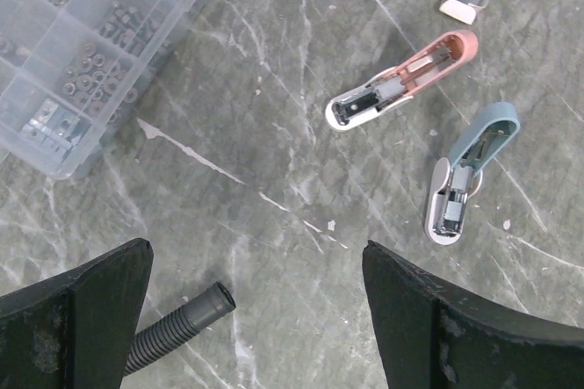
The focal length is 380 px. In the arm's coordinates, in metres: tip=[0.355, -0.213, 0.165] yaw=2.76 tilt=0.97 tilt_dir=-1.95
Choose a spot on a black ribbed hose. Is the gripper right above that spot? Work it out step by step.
Black ribbed hose: pixel (179, 327)
Going straight down, the gripper lands at: (263, 240)
Gap right in the picture ≈ -0.060 m
Gap up in the picture ≈ -0.063 m
Picture right, in the arm's axes = (cos(yaw), sin(yaw)) = (cos(2.76), sin(2.76)) = (-0.928, 0.372)
Picture up, in the arm's axes = (-sin(yaw), cos(yaw)) = (-0.372, -0.928)
Move = gap right × picture right + gap up × picture up = -0.060 × (-0.928, 0.372) + (-0.063) × (-0.372, -0.928) = (0.079, 0.036) m
Goal = tip + move = (0.355, -0.213) + (0.079, 0.036) = (0.434, -0.177) m
Distance to move = √(0.079² + 0.036²) = 0.087 m
Lined up (within 0.02 m)? 0.087 ≥ 0.02, so no
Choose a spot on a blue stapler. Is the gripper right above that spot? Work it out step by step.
Blue stapler: pixel (492, 130)
Going straight down, the gripper lands at: (263, 240)
Gap right in the picture ≈ 0.149 m
Gap up in the picture ≈ 0.074 m
Picture right, in the arm's axes = (cos(yaw), sin(yaw)) = (cos(2.76), sin(2.76)) = (-0.928, 0.372)
Picture up, in the arm's axes = (-sin(yaw), cos(yaw)) = (-0.372, -0.928)
Move = gap right × picture right + gap up × picture up = 0.149 × (-0.928, 0.372) + 0.074 × (-0.372, -0.928) = (-0.166, -0.013) m
Goal = tip + move = (0.355, -0.213) + (-0.166, -0.013) = (0.189, -0.226) m
Distance to move = √((-0.166)² + (-0.013)²) = 0.167 m
Lined up (within 0.02 m)? 0.167 ≥ 0.02, so no
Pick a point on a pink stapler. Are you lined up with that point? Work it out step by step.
Pink stapler: pixel (393, 86)
Going straight down, the gripper lands at: (263, 240)
Gap right in the picture ≈ 0.097 m
Gap up in the picture ≈ 0.118 m
Picture right, in the arm's axes = (cos(yaw), sin(yaw)) = (cos(2.76), sin(2.76)) = (-0.928, 0.372)
Picture up, in the arm's axes = (-sin(yaw), cos(yaw)) = (-0.372, -0.928)
Move = gap right × picture right + gap up × picture up = 0.097 × (-0.928, 0.372) + 0.118 × (-0.372, -0.928) = (-0.134, -0.073) m
Goal = tip + move = (0.355, -0.213) + (-0.134, -0.073) = (0.221, -0.286) m
Distance to move = √((-0.134)² + (-0.073)²) = 0.153 m
Lined up (within 0.02 m)? 0.153 ≥ 0.02, so no
